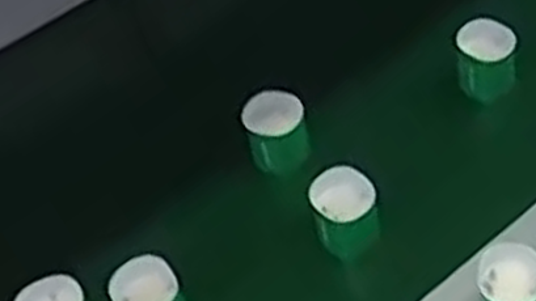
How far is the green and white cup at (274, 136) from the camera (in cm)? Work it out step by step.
Opposite edges: (275, 89), (275, 174)
True size ~ 4.4 cm
Size in pixels = 174 - 89 = 85 px
Focal length ~ 980 px
Distance from the camera = focal length * true size / size in pixels = 980 * 4.4 / 85 = 50.7 cm
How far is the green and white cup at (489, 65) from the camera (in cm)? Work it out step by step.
Opposite edges: (485, 16), (485, 103)
True size ~ 4.7 cm
Size in pixels = 103 - 16 = 87 px
Distance from the camera = focal length * true size / size in pixels = 980 * 4.7 / 87 = 52.9 cm
